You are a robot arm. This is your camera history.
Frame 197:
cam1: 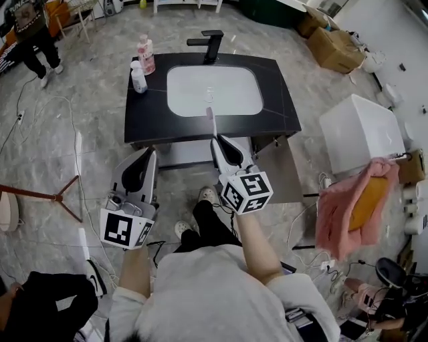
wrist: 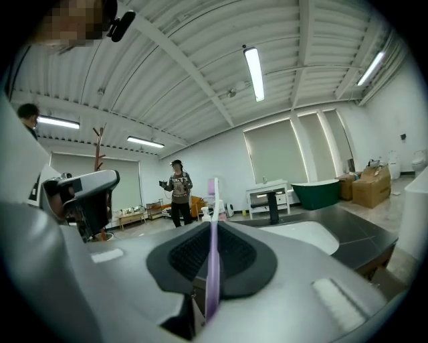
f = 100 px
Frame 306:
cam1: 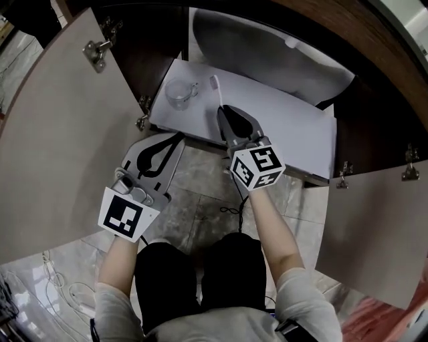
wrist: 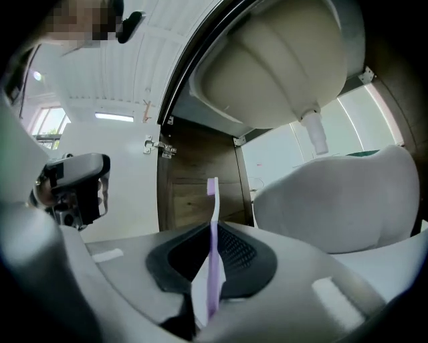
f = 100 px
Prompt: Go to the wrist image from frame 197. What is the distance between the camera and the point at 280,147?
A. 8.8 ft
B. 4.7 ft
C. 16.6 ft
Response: A

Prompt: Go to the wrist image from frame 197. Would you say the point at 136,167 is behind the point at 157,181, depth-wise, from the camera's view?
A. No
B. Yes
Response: A

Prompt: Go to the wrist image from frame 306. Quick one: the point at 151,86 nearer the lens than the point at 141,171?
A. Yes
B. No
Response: B

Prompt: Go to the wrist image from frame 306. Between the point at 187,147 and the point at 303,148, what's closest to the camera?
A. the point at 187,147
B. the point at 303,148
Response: A

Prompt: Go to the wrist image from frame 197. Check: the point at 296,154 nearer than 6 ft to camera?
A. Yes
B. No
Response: B

